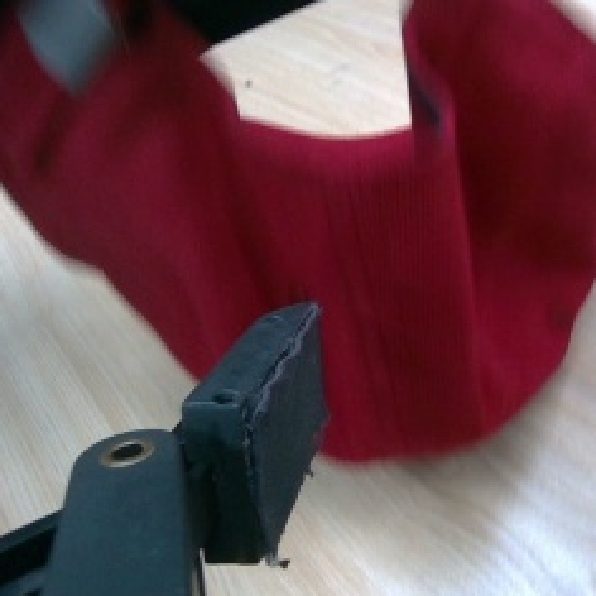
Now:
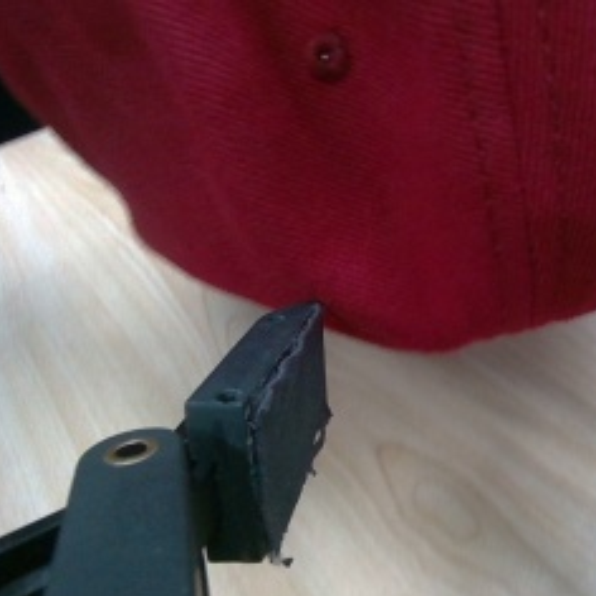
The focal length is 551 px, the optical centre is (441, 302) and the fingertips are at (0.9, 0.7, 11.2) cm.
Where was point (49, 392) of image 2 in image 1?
[75, 368]
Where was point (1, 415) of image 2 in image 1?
[33, 389]
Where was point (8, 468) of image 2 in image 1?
[46, 434]
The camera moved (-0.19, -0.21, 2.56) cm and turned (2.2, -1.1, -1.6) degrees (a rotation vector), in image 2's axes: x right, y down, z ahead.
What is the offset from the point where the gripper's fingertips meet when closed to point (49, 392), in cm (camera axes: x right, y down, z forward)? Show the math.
In image 1: (75, 368)
Lens distortion: small
Without the rotation = (75, 368) rotated by (-2.2, 1.1, 1.6) degrees = (86, 379)
Disparity in x = 86 - 49 = 37 px
Pixels from centre = 86 - 441 = -355 px
Depth = (focal length * move right - pixels from centre * move ahead) / disparity = (551 * (-0.19) - (-355) * 2.56) / 37 = (-104.69 - (-908.8)) / 37 = 804.11 / 37 = 21.7 cm
Right of the camera ~ -15.6 cm
Down from the camera ~ 3.6 cm
From the fingertips = (right, down, depth) - fingertips = (-15.6, 3.6, 21.7) - (0.9, 0.7, 11.2) = (-16.5, 2.9, 10.5) cm
Would the fingertips close on that exact spot? no
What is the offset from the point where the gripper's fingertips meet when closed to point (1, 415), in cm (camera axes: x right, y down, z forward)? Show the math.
In image 1: (33, 389)
Lens distortion: small
Without the rotation = (33, 389) rotated by (-2.2, 1.1, 1.6) degrees = (44, 398)
Disparity in x = 44 - 1 = 43 px
Pixels from centre = 44 - 441 = -397 px
Depth = (focal length * move right - pixels from centre * move ahead) / disparity = (551 * (-0.19) - (-397) * 2.56) / 43 = (-104.69 - (-1016.32)) / 43 = 911.63 / 43 = 21.2 cm
Right of the camera ~ -17.1 cm
Down from the camera ~ 4.4 cm
From the fingertips = (right, down, depth) - fingertips = (-17.1, 4.4, 21.2) - (0.9, 0.7, 11.2) = (-18.0, 3.7, 10.0) cm
Would the fingertips close on that exact spot? no
